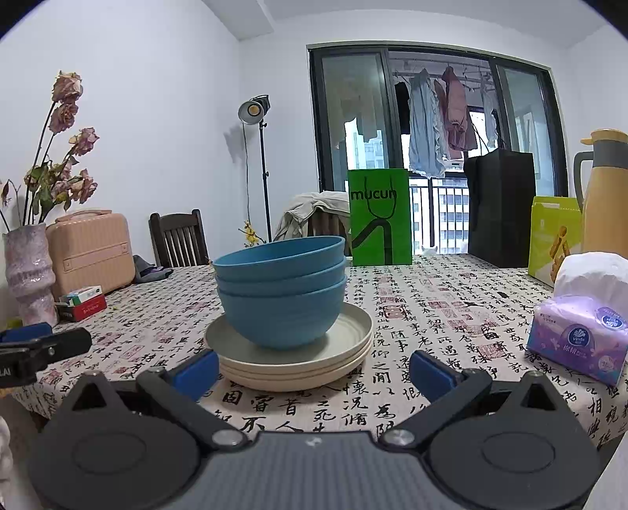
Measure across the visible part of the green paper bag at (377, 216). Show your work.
Physical size ≈ 17.4 cm
Edges: (351, 218), (410, 215)
Size in the image = √((410 − 351)² + (218 − 215)²) = 59 px
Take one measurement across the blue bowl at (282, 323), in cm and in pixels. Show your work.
Physical size ≈ 12.5 cm
Edges: (228, 321), (340, 310)
Size in the image = √((340 − 228)² + (321 − 310)²) = 113 px
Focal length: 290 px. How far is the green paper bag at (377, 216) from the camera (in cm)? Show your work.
Distance from the camera = focal length × physical size ÷ size in the image = 290 × 17.4 ÷ 59 = 85.5 cm
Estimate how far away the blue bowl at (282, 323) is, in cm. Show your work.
Distance from the camera = focal length × physical size ÷ size in the image = 290 × 12.5 ÷ 113 = 32.1 cm
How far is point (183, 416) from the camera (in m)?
0.062
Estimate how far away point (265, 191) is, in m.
2.139
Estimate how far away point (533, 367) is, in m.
0.264
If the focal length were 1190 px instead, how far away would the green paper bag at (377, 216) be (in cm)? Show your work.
Distance from the camera = focal length × physical size ÷ size in the image = 1190 × 17.4 ÷ 59 = 350.9 cm
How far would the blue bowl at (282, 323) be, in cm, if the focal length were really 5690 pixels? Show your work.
Distance from the camera = focal length × physical size ÷ size in the image = 5690 × 12.5 ÷ 113 = 629.4 cm
